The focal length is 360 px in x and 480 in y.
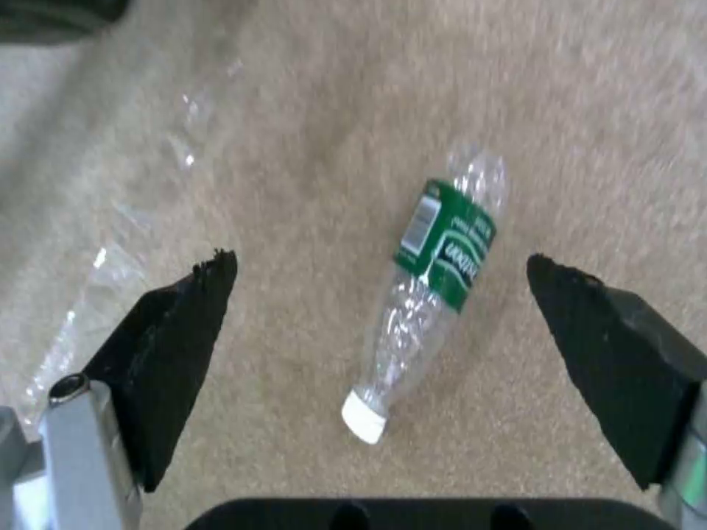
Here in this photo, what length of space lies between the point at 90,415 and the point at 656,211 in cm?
36.9

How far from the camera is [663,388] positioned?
0.242 ft

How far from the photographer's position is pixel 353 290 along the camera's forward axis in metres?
0.313

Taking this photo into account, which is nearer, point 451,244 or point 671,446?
point 671,446

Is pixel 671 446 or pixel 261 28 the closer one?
pixel 671 446

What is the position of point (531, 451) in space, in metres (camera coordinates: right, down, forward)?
(0.136, 0.108, 0.275)

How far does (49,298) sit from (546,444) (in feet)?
1.535

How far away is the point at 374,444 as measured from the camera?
292 millimetres

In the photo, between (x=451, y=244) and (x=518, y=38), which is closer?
(x=451, y=244)

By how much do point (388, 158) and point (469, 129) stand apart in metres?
0.074

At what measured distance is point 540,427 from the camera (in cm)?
27.6

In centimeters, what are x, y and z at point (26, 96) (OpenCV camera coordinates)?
(-36.6, -14.0, 39.8)

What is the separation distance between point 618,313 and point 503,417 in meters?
0.218

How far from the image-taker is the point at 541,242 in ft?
0.969

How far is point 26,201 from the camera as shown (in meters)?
0.378

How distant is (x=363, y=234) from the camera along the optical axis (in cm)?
31.8

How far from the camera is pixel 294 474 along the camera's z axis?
0.977 feet

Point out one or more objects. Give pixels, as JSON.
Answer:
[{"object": "small clear bottle", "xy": [434, 287]}, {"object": "clear plastic wrapper", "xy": [110, 280]}]
